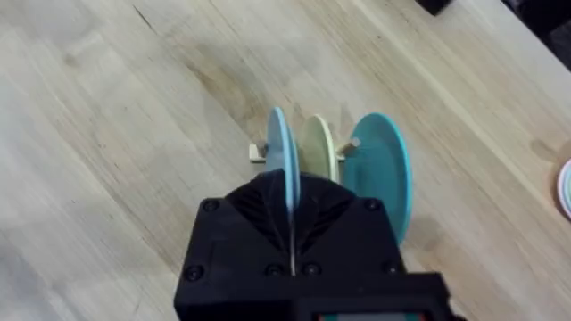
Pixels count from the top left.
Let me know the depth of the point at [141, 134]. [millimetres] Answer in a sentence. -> The estimated depth of the point at [141, 134] from the camera is 323 millimetres.
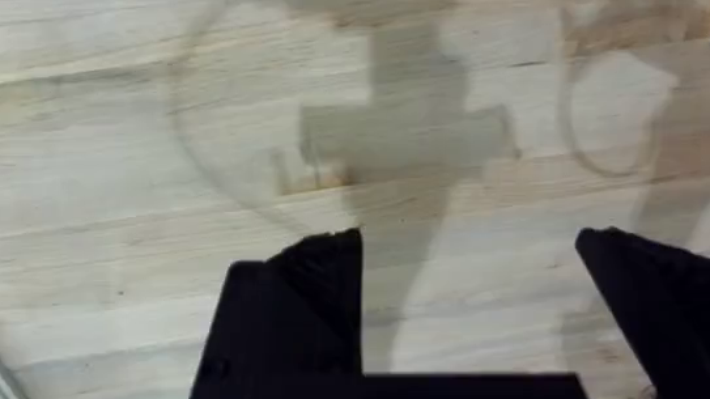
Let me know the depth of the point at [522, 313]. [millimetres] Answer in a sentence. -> The estimated depth of the point at [522, 313] from the camera is 516 millimetres.
